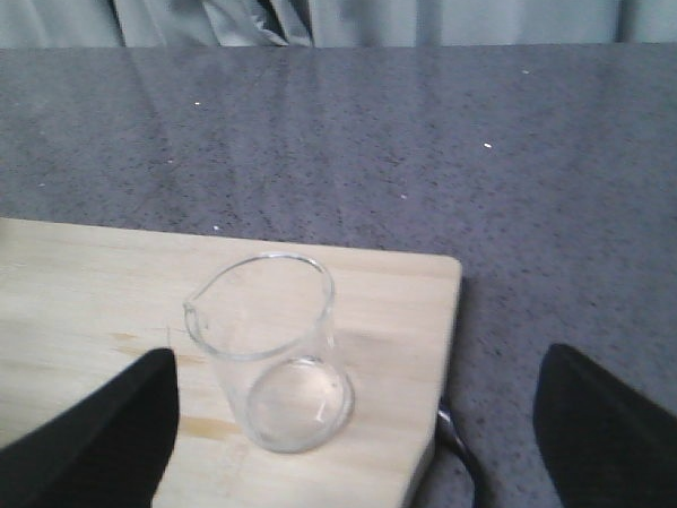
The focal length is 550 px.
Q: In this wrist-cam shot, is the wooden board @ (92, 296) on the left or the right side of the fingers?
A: Left.
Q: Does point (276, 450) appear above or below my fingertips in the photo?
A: Below.
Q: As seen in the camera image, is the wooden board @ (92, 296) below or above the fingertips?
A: Above.
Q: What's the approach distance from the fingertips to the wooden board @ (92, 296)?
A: Approx. 16.0 cm.
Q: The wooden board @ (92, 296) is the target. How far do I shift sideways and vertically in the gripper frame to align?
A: 13.9 cm to the left; 5.9 cm down.
